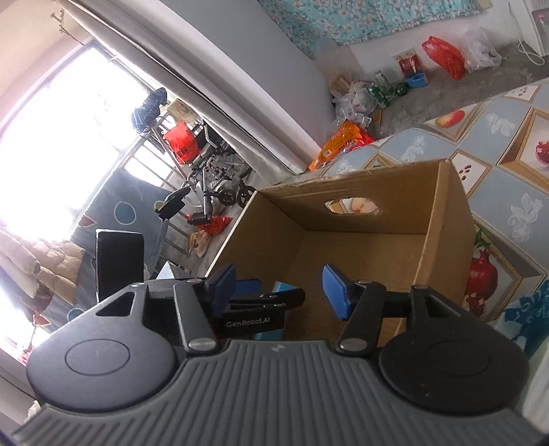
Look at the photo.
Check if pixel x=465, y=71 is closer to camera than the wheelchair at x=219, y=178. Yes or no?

Yes

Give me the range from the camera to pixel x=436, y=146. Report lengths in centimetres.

That's 32.6 centimetres.

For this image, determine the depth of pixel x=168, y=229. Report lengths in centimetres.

It's roughly 223.3 centimetres from the lens.

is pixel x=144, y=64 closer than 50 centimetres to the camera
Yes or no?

No

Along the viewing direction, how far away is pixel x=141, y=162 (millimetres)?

2173 millimetres.

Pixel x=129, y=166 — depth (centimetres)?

The camera is 211.3 centimetres from pixel x=129, y=166.

